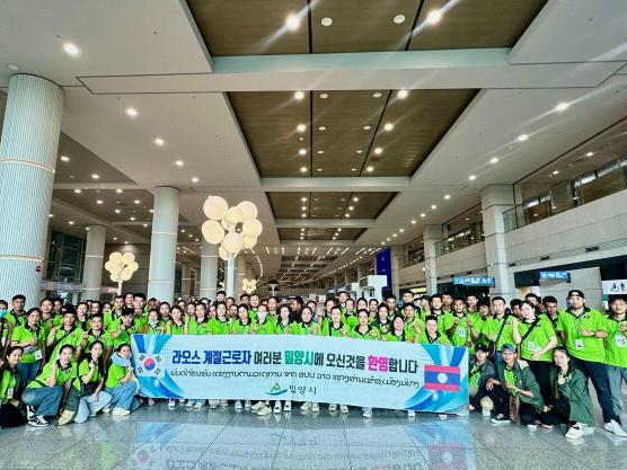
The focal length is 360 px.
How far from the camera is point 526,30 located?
725cm

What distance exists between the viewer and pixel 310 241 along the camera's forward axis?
104ft

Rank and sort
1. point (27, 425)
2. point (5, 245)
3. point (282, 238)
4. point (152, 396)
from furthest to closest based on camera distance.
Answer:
point (282, 238) → point (5, 245) → point (152, 396) → point (27, 425)

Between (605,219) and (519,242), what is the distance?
447 cm

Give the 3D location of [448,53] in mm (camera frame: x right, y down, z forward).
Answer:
(2947, -3985, 7988)

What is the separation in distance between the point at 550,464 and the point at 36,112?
10707mm

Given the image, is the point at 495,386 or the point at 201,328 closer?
the point at 495,386

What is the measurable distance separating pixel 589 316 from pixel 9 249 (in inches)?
400

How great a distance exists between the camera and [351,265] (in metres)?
48.7

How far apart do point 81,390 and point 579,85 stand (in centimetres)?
1199

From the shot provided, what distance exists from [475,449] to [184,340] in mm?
4324

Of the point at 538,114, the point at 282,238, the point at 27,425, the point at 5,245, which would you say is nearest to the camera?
the point at 27,425

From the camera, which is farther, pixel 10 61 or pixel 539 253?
pixel 539 253

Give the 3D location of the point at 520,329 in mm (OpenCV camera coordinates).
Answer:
(3194, 1464, 5680)

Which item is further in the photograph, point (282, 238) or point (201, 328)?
point (282, 238)

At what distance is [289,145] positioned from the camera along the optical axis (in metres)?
12.9

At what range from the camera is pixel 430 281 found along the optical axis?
2535cm

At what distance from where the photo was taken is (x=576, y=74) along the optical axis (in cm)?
841

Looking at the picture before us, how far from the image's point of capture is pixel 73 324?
593 cm

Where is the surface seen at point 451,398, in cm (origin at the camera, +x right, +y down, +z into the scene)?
(206, 244, 546)

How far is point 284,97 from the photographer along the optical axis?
379 inches

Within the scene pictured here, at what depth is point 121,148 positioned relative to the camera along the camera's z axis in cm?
1190

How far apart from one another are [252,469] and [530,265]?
1491 cm
